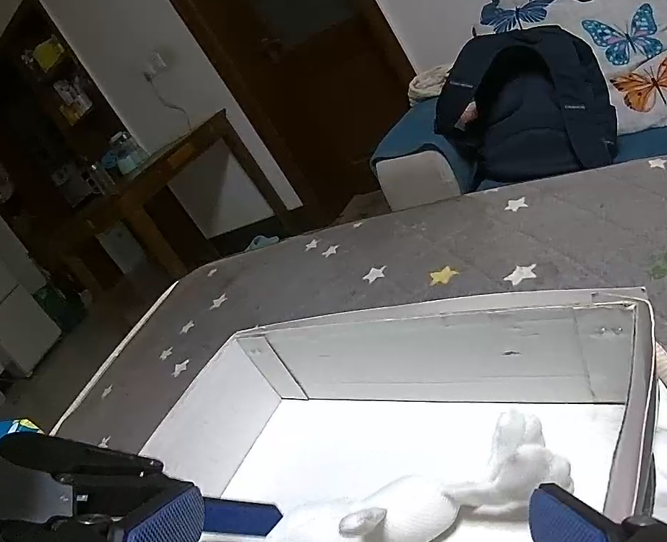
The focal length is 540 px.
[INFO] pixel of the shallow white box: [439, 350]
[INFO] range to the white cloth rabbit toy near [410, 509]: 8.6 inches
[INFO] the surface at [295, 149] camera depth: 101.8 inches
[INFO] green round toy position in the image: not in this picture
